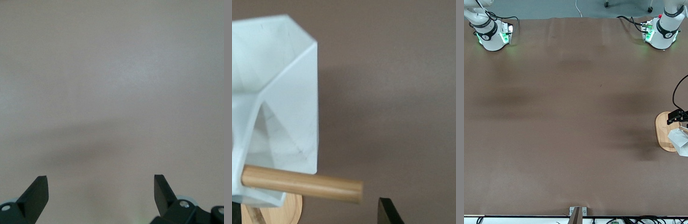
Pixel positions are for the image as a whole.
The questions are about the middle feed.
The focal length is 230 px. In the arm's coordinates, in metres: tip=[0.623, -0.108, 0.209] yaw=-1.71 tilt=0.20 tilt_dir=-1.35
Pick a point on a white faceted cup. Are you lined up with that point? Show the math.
White faceted cup: at (250, 97)
Where the gripper would land: (293, 160)
Error right in the picture ≈ -0.032 m
Error up in the picture ≈ 0.075 m
Picture right, in the arm's axes = (cos(yaw), sin(yaw)) = (cos(-1.71), sin(-1.71)) = (-0.139, -0.990)
Picture up, in the arm's axes = (-sin(yaw), cos(yaw)) = (0.990, -0.139)
Move = error right · picture right + error up · picture up = -0.032 · (-0.139, -0.990) + 0.075 · (0.990, -0.139) = (0.079, 0.021) m
Target = tip + move = (0.623, -0.108) + (0.079, 0.021) = (0.702, -0.087) m
Distance to move = √(0.079² + 0.021²) = 0.082 m
Lined up (within 0.02 m)? 0.082 ≥ 0.02, so no
